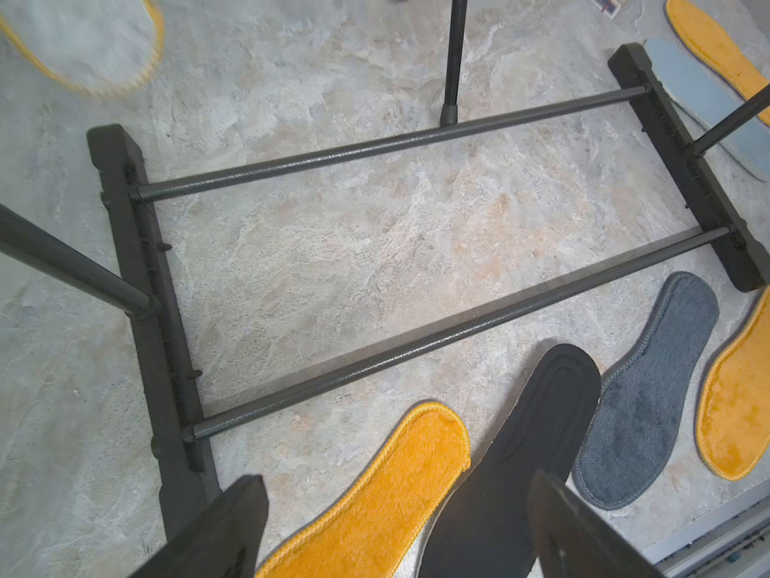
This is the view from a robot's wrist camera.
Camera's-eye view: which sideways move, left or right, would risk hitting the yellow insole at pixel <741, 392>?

Right.

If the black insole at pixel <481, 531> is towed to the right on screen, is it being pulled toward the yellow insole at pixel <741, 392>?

Yes.

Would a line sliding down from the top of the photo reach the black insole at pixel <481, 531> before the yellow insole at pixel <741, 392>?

No.

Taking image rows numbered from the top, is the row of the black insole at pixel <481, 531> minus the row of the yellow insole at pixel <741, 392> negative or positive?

Positive.

